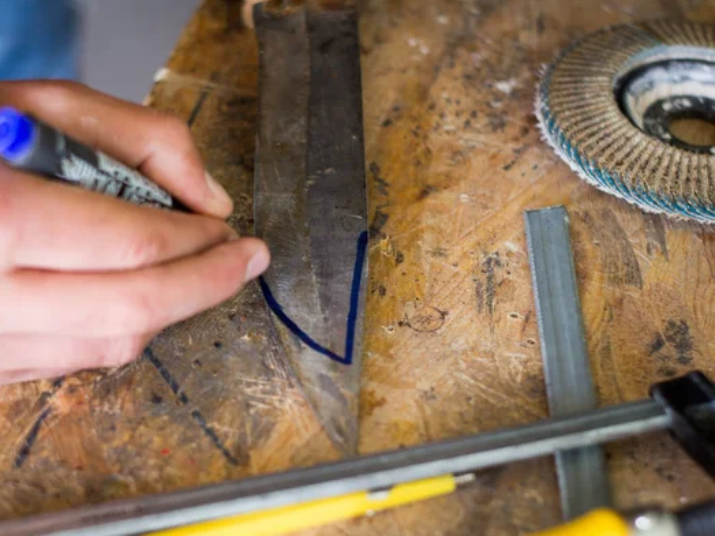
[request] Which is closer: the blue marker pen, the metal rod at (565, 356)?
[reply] Closer: the blue marker pen
